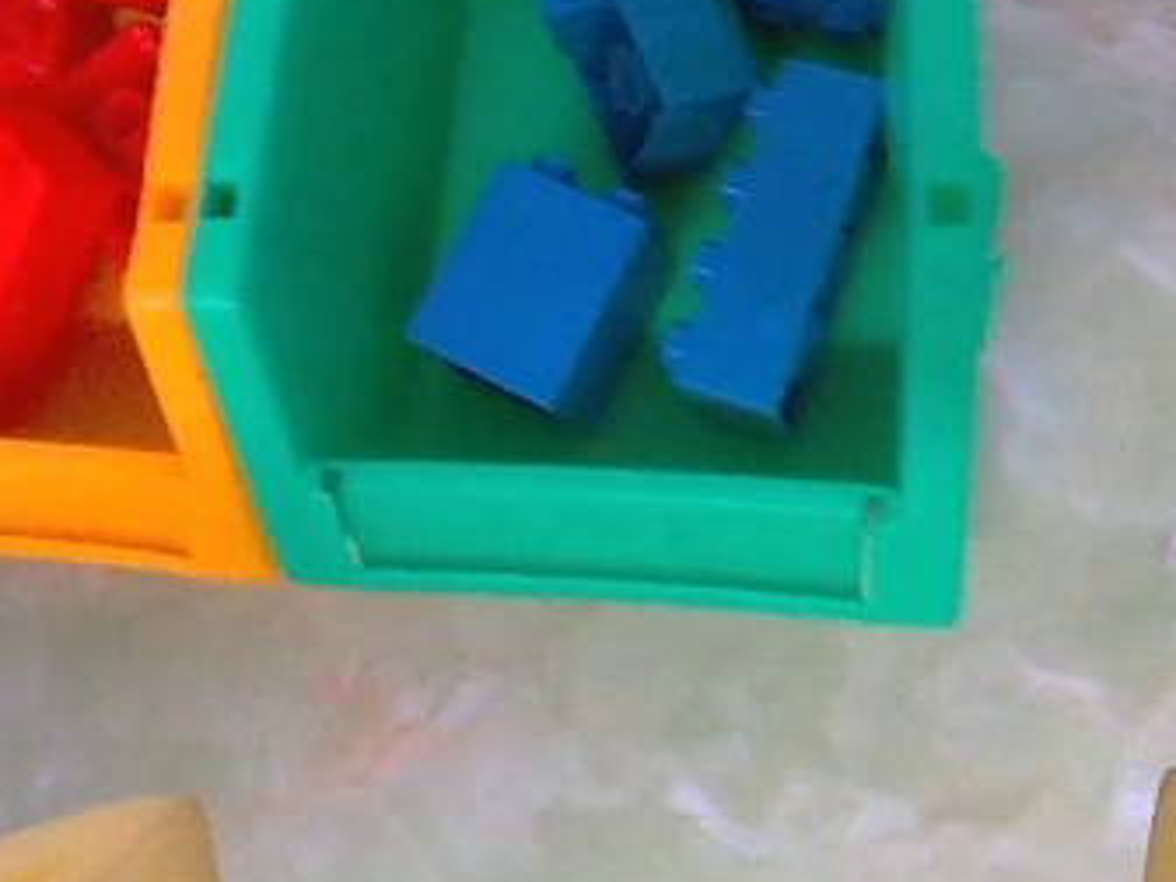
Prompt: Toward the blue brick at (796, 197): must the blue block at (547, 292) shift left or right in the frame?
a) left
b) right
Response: b

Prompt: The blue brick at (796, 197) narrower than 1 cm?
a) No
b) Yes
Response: a

